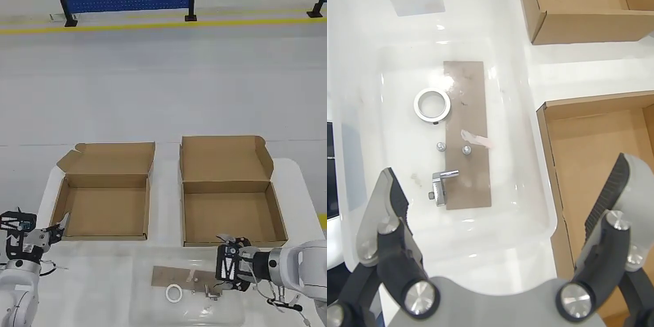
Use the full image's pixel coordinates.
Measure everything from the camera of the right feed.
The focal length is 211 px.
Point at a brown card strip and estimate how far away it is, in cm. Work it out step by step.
Location: (466, 108)
Opposite edges: (460, 61), (468, 208)
Apparent size = sqrt((468 - 460)**2 + (208 - 61)**2) = 147 px
Physical size ~ 21.7 cm
Depth = focal length * physical size / apparent size = 211 * 21.7 / 147 = 31.1 cm
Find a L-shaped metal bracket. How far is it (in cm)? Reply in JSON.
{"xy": [438, 185], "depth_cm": 28.6}
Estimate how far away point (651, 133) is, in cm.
34.2
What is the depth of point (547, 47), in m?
0.343
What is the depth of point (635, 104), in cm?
32.0
